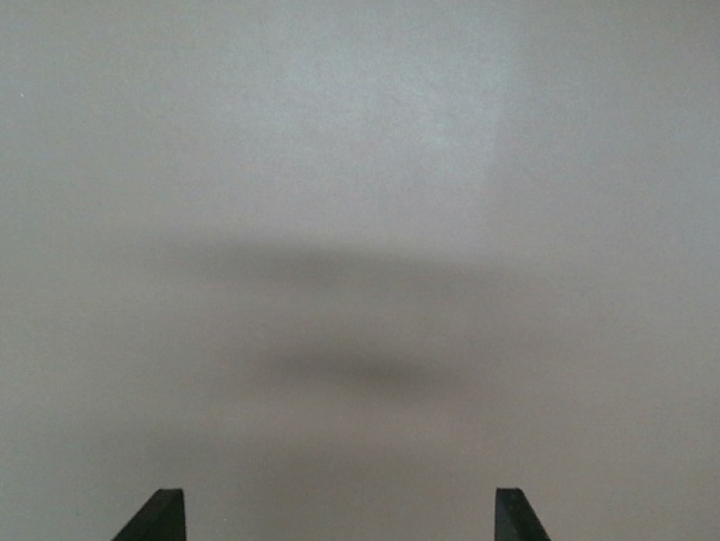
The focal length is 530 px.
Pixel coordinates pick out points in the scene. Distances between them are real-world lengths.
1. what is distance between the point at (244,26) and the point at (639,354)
436 millimeters
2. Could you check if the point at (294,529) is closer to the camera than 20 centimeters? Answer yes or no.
no
